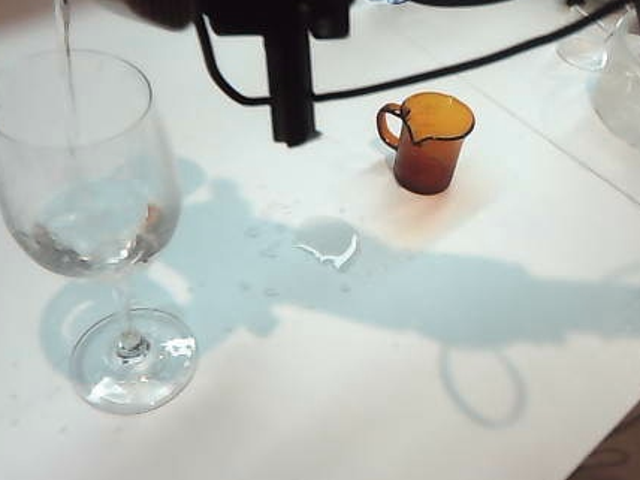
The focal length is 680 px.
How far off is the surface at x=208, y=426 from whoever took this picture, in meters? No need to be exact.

0.41 meters

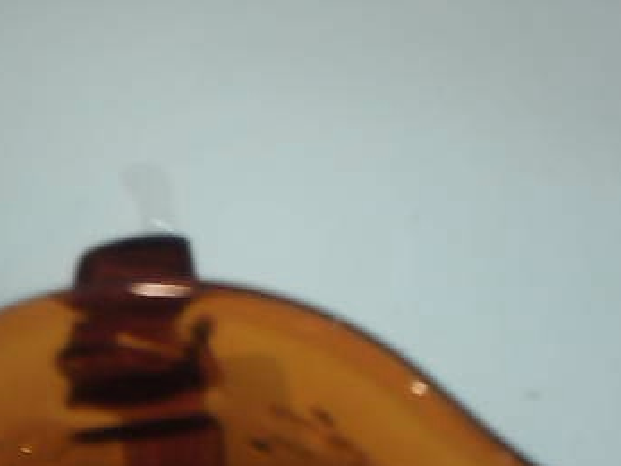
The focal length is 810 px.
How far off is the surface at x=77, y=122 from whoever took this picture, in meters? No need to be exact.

0.17 meters

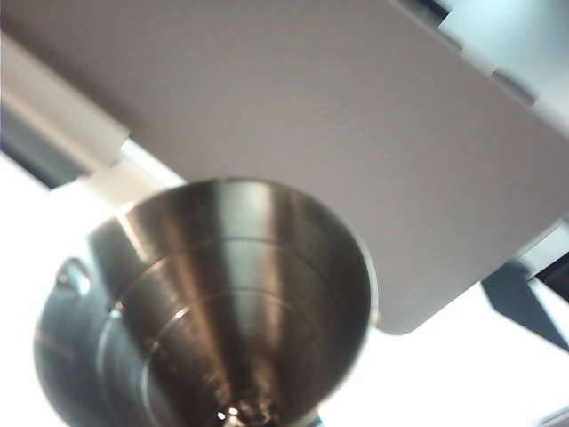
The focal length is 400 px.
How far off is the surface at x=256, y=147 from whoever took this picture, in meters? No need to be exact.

0.46 meters

